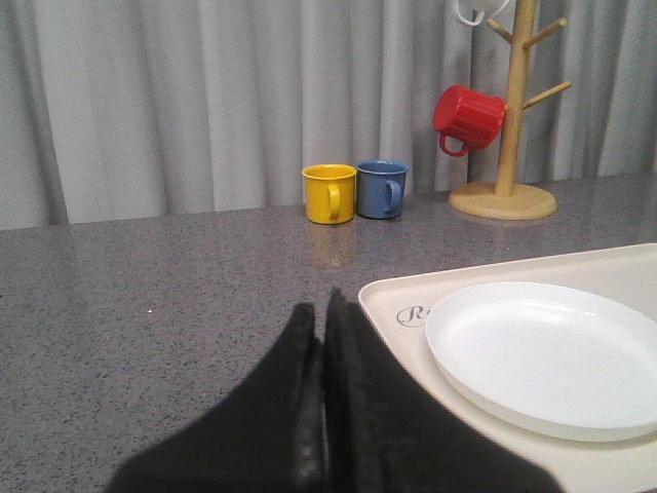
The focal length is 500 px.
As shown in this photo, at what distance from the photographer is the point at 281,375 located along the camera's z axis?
85mm

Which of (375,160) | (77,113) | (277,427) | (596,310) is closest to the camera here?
(277,427)

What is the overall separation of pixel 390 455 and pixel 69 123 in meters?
0.716

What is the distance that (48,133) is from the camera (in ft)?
2.236

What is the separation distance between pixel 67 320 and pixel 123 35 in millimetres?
376

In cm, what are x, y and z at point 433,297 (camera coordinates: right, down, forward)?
(10.2, 7.2, 49.2)

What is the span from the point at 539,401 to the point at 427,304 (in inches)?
5.79

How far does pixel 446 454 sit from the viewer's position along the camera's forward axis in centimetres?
6.2

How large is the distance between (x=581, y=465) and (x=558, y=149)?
663 mm

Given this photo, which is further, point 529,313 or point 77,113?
point 77,113

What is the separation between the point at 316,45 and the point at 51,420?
1.826ft

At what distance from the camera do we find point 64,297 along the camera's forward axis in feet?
1.686

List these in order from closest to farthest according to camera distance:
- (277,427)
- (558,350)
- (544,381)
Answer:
1. (277,427)
2. (544,381)
3. (558,350)

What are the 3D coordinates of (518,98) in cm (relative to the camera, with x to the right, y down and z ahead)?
(26.1, -17.3, 69.7)

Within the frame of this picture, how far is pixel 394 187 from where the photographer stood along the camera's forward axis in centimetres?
68.0

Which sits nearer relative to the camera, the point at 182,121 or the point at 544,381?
the point at 544,381

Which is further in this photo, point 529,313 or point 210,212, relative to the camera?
point 210,212

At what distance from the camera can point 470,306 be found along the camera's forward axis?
0.457m

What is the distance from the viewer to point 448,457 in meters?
0.061

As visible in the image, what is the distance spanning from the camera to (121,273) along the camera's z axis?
22.19 inches

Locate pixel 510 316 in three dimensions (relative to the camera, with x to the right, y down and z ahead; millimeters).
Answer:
(162, 83, 452)

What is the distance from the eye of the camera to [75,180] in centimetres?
69.4

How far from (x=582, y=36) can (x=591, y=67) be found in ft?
0.201
